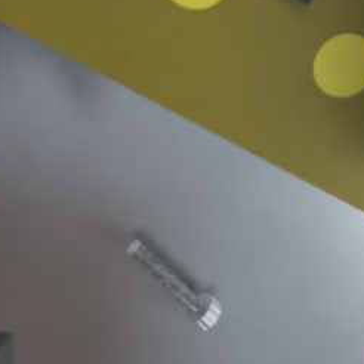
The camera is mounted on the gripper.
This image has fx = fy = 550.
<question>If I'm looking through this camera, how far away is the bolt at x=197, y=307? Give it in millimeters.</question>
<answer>222</answer>
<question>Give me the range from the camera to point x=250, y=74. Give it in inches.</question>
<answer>7.4</answer>
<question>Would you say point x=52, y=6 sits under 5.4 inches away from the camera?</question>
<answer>No</answer>
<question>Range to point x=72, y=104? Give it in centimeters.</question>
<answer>19.2</answer>
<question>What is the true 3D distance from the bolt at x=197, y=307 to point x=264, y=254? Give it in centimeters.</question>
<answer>3.4</answer>
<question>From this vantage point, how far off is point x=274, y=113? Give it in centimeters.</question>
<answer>19.4</answer>
